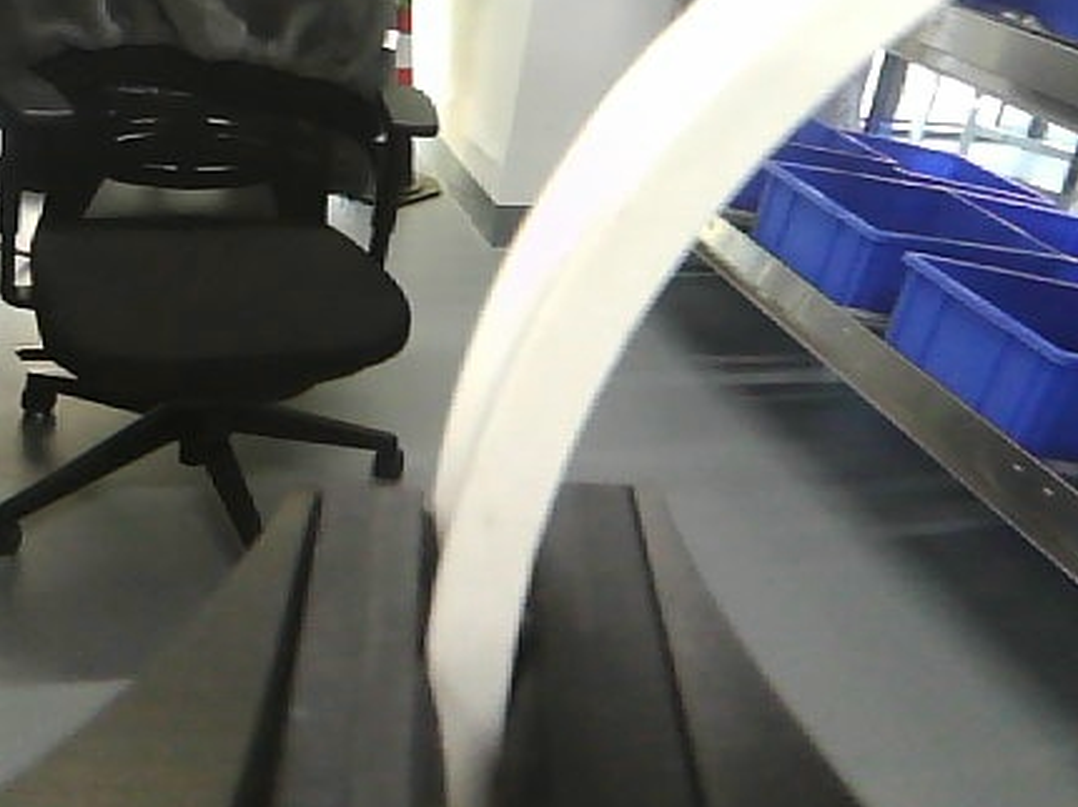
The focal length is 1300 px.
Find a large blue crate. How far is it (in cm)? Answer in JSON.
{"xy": [838, 226], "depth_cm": 214.0}
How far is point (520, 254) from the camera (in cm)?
9.8
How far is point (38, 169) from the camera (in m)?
1.86
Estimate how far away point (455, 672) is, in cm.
8.5
